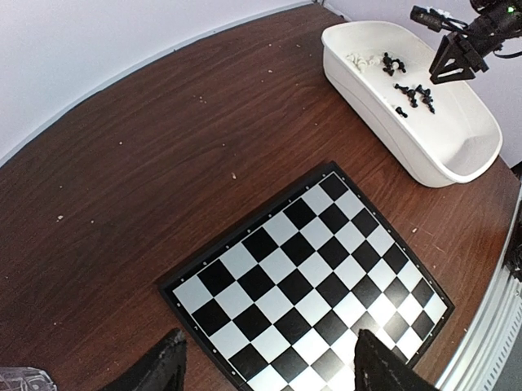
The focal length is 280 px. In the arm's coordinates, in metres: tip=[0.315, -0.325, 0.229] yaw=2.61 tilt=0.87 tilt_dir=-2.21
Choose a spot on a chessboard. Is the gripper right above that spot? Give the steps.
Chessboard: pixel (276, 301)
Spot straight below the gripper: (246, 331)
Error right in the image ≈ 0.032 m
Error up in the image ≈ 0.034 m
Image right, in the arm's axes = (cos(yaw), sin(yaw)) = (cos(2.61), sin(2.61)) = (-0.862, 0.507)
Image up, in the arm's axes = (-sin(yaw), cos(yaw)) = (-0.507, -0.862)
Move = error right × image right + error up × image up = 0.032 × (-0.862, 0.507) + 0.034 × (-0.507, -0.862) = (-0.045, -0.013) m
Goal = tip + move = (0.315, -0.325) + (-0.045, -0.013) = (0.270, -0.338) m
Distance to move = √((-0.045)² + (-0.013)²) = 0.047 m
Lined up (within 0.02 m)? 0.047 ≥ 0.02, so no
